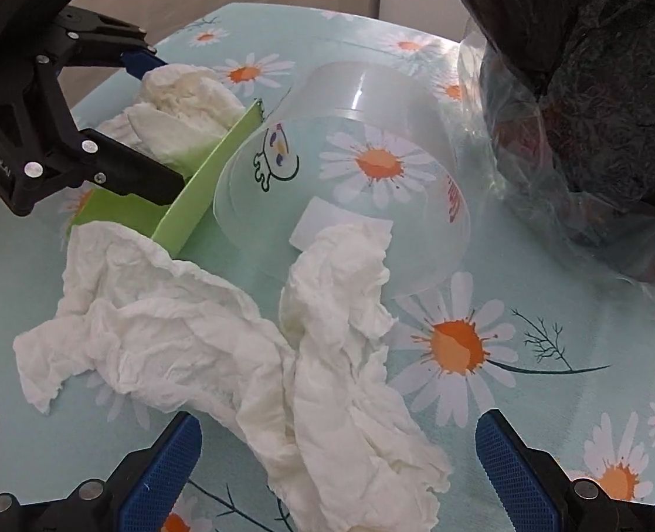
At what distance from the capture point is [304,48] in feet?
0.810

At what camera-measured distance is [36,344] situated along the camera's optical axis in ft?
0.394

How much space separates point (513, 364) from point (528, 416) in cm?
2.2

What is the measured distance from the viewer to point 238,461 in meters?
0.111

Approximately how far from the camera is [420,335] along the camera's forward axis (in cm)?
13.3

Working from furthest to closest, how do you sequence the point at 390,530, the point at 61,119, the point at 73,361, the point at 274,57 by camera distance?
the point at 274,57
the point at 73,361
the point at 61,119
the point at 390,530

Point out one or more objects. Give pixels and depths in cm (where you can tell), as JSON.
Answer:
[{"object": "green card", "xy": [200, 185], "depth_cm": 12.9}, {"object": "clear plastic cup", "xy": [353, 161]}, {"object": "black trash bag", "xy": [628, 79]}]

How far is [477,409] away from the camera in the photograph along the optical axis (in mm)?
118

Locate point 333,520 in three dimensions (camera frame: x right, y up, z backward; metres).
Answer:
(0.001, -0.064, -0.075)

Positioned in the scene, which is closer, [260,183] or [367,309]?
[367,309]

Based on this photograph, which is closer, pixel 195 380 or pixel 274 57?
pixel 195 380

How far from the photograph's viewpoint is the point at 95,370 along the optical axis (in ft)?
0.415

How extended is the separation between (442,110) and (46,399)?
26.5cm

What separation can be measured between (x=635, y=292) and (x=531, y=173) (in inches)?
3.89

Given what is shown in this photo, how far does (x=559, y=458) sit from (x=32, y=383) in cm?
23.4

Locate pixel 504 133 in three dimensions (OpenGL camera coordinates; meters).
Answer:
(0.071, 0.056, -0.128)

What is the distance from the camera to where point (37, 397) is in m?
0.118

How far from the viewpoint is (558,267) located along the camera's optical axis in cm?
14.8
